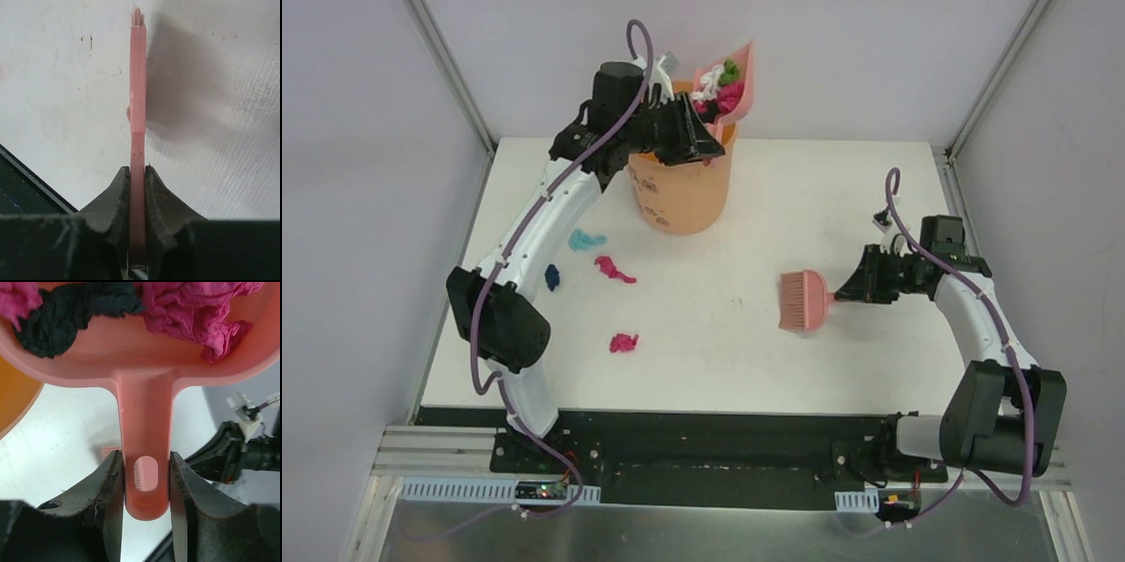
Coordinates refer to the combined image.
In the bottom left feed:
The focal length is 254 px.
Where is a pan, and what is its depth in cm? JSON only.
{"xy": [144, 358], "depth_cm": 12.7}
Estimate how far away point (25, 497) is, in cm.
39.7
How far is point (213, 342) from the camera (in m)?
0.115
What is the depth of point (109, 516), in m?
0.082
